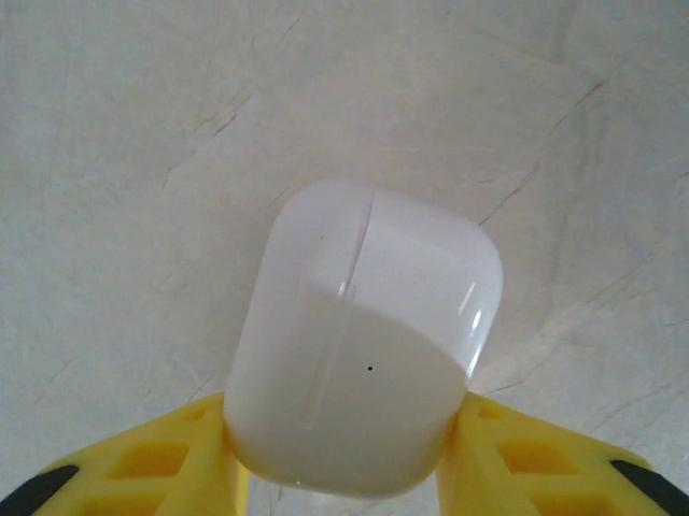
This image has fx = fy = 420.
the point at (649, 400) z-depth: 0.153 meters
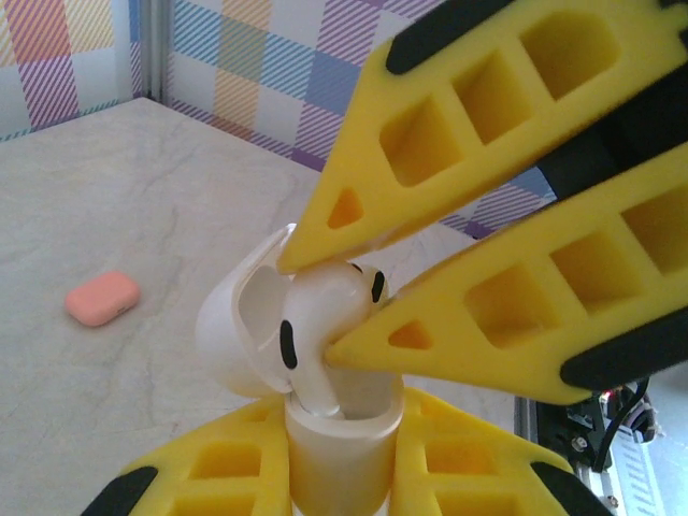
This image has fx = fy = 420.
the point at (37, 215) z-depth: 0.464 meters
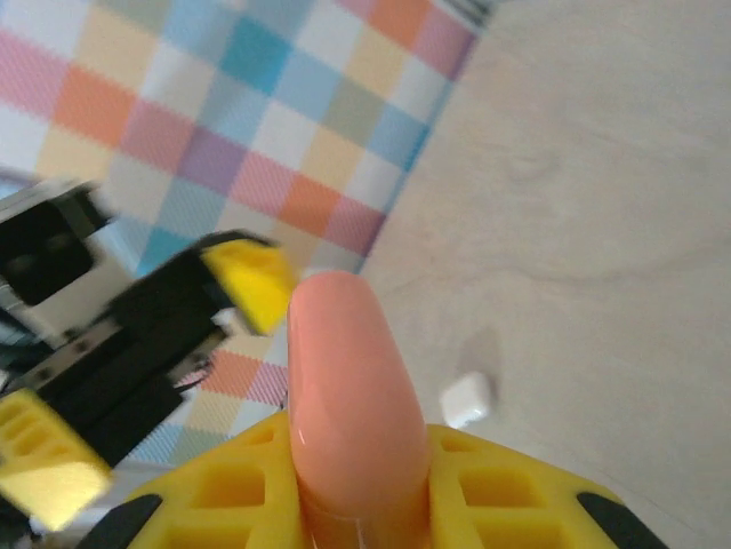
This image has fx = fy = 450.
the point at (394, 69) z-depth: 0.757 meters
